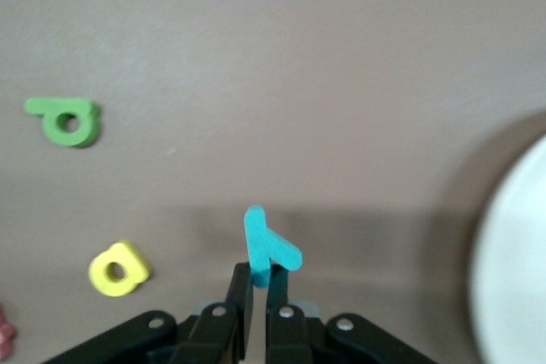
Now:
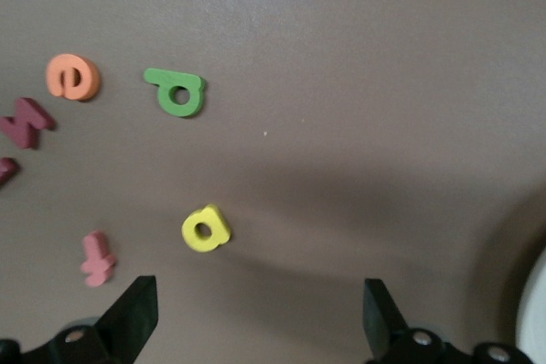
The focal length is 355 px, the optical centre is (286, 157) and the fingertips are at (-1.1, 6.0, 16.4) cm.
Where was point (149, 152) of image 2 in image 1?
[41, 191]
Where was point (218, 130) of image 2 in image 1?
[118, 155]
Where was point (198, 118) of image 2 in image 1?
[94, 145]
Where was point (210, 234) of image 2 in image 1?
[125, 274]
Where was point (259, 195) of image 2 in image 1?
[175, 221]
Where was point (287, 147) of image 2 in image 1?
[199, 164]
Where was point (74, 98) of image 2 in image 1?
out of view
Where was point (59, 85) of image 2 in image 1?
out of view
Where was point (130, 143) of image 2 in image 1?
[17, 184]
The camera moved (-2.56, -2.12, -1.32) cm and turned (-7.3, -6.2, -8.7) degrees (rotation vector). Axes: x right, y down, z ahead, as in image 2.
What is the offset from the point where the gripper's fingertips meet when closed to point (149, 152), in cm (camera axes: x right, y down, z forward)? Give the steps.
In image 1: (41, 191)
Lens distortion: small
With the camera's turn undone = (41, 191) rotated by (7.3, 6.2, 8.7) degrees = (95, 113)
Parallax in x = 95 - 149 = -54 px
Pixels from centre = 95 - 286 = -191 px
Depth = (focal length · move right - pixels from centre · move ahead) / parallax = (355 · (-2.56) - (-191) · (-1.32)) / (-54) = (-908.8 - 252.12) / (-54) = -1160.92 / (-54) = 21.5 cm
Right of the camera = (x - centre x) · depth / focal length = (149 - 286) · 21.5 / 355 = -8.3 cm
Down from the camera = (y - centre y) · depth / focal length = (152 - 157) · 21.5 / 355 = -0.3 cm
Offset = (right, down, depth) - fingertips = (-8.3, -0.3, 21.5) - (-1.1, 6.0, 16.4) = (-7.2, -6.3, 5.1) cm
Between the fingers? no
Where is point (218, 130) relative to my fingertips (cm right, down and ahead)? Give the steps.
In image 1: (118, 155)
Lens distortion: small
With the camera's turn undone = (118, 155) rotated by (7.3, 6.2, 8.7) degrees = (166, 89)
Parallax in x = 166 - 218 = -52 px
Pixels from centre = 166 - 286 = -120 px
Depth = (focal length · move right - pixels from centre · move ahead) / parallax = (355 · (-2.56) - (-120) · (-1.32)) / (-52) = (-908.8 - 158.4) / (-52) = -1067.2 / (-52) = 20.5 cm
Right of the camera = (x - centre x) · depth / focal length = (218 - 286) · 20.5 / 355 = -3.9 cm
Down from the camera = (y - centre y) · depth / focal length = (130 - 157) · 20.5 / 355 = -1.6 cm
Offset = (right, down, depth) - fingertips = (-3.9, -1.6, 20.5) - (-1.1, 6.0, 16.4) = (-2.8, -7.6, 4.1) cm
Between the fingers? no
